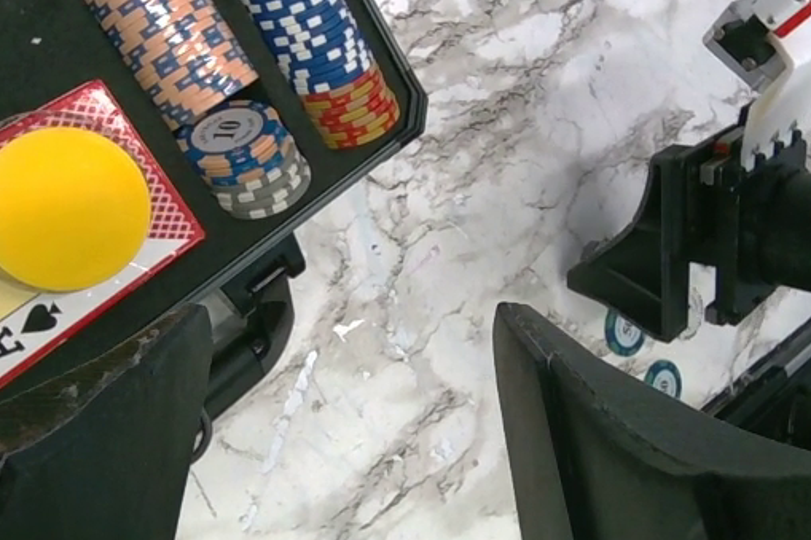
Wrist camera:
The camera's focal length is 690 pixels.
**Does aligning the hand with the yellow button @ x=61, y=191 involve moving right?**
no

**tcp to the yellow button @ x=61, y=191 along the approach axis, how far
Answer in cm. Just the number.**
6.1

